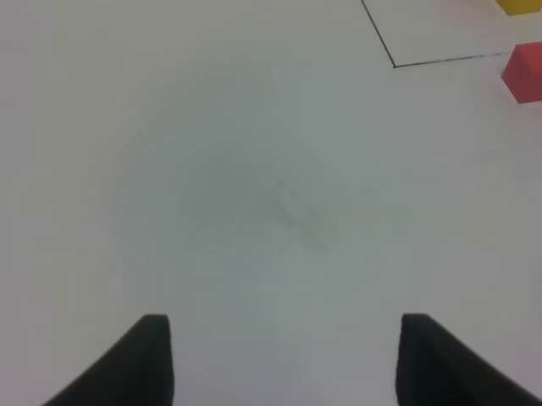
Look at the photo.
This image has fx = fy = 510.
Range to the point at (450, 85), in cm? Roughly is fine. Roughly 52cm from the viewpoint.
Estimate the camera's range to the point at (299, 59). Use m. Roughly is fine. I'd say 0.53m.
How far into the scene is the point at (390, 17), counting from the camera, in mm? Its depth is about 582mm.
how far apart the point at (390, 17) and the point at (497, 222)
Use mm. The distance is about 284mm.
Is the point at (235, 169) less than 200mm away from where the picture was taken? No
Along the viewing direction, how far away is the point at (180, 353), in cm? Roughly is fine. Its depth is about 34cm.
